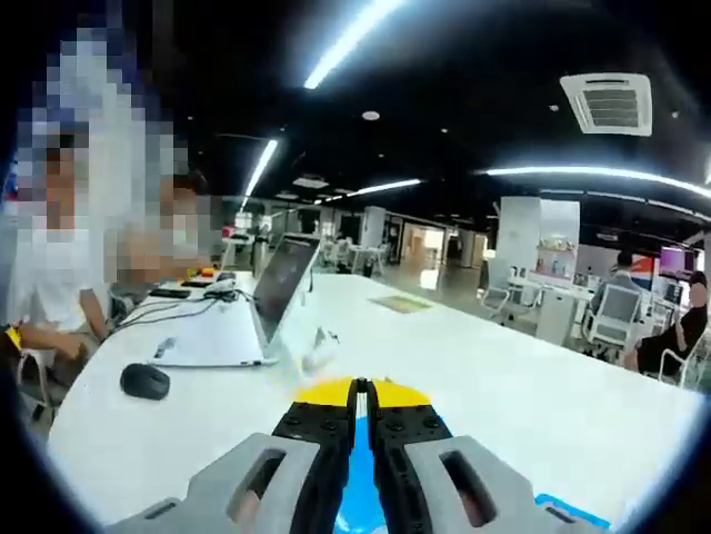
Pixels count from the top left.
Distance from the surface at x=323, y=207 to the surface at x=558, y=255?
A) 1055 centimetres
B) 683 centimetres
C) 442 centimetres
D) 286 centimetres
C
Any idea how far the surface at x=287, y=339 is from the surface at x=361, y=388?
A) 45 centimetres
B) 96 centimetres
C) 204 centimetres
A
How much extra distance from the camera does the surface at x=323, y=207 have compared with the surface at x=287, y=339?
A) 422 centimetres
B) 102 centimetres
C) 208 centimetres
A
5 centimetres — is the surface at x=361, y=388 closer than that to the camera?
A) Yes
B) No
B
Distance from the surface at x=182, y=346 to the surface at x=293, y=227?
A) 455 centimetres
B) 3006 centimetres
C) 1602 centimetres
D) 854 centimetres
A
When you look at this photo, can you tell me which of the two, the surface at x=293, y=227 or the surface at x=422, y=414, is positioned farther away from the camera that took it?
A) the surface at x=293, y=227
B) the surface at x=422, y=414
A
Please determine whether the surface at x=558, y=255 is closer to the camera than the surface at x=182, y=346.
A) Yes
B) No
B
